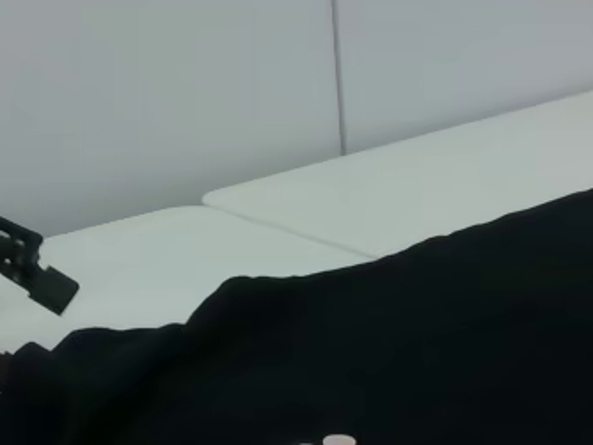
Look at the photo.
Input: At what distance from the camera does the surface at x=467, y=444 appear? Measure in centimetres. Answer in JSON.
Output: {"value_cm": 46.0}
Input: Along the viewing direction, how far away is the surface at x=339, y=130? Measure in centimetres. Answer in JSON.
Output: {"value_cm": 101.1}
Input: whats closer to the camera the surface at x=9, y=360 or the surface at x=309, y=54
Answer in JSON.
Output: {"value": "surface at x=9, y=360"}
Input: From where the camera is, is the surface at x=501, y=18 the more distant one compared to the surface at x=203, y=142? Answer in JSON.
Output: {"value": true}
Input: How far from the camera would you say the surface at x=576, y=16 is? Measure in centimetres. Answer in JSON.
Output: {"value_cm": 114.1}
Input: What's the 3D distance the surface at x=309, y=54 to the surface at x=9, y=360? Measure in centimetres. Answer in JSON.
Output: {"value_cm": 52.8}
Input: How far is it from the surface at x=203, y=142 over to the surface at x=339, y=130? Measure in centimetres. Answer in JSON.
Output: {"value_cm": 14.3}
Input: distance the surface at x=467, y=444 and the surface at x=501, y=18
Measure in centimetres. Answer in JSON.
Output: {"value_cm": 70.6}
